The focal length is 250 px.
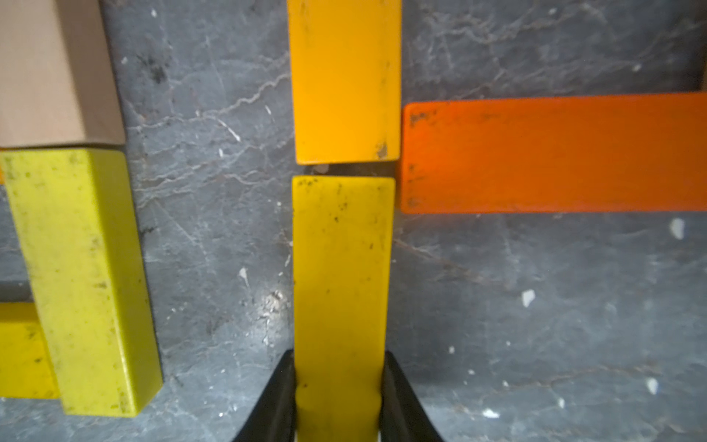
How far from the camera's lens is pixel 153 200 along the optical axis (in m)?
0.09

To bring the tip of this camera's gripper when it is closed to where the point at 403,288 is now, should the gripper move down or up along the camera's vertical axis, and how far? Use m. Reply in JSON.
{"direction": "up", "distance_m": 0.028}

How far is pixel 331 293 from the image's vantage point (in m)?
0.07

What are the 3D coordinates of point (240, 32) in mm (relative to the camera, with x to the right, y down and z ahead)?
(-32, -55, 78)

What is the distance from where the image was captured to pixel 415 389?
9.9 centimetres

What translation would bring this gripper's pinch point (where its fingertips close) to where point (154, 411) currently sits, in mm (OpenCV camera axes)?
(-81, 26, 12)

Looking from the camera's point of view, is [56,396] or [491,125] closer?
[491,125]

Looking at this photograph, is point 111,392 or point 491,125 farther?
point 111,392

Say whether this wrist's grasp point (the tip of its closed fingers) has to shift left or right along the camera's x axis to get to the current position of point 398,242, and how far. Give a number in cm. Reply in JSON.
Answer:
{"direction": "right", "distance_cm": 2.0}

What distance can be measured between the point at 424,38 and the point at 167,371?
0.15 metres

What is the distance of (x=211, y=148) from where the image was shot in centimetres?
8.5

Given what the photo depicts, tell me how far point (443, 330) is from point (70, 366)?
0.14 m

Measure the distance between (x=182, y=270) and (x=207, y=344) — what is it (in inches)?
1.17

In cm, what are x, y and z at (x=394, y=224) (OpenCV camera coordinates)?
(1.9, 0.1, 8.7)

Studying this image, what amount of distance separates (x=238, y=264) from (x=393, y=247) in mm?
57

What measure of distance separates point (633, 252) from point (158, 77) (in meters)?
0.17

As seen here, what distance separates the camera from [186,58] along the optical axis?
0.08m

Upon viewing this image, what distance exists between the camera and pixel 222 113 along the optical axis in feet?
0.27

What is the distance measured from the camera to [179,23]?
7.8 cm

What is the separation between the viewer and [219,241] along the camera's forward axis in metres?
0.09

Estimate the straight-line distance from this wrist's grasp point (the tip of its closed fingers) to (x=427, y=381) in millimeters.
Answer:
35

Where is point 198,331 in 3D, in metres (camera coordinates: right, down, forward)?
(-0.056, 0.041, 0.099)

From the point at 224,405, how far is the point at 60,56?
0.406ft

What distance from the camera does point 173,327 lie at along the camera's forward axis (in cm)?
9.9

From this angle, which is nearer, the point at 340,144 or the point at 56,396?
the point at 340,144
